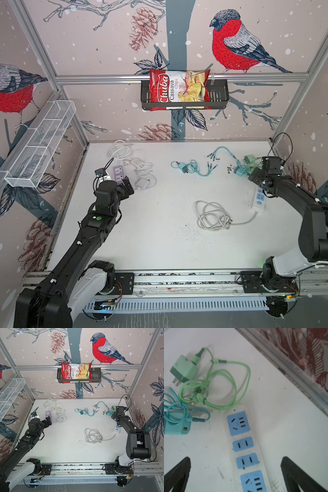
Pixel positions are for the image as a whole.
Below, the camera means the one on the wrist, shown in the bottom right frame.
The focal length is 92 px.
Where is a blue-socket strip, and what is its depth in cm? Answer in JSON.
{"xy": [242, 441], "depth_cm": 15.5}
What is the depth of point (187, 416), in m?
0.17
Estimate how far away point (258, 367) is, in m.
0.21
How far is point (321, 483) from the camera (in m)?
0.15
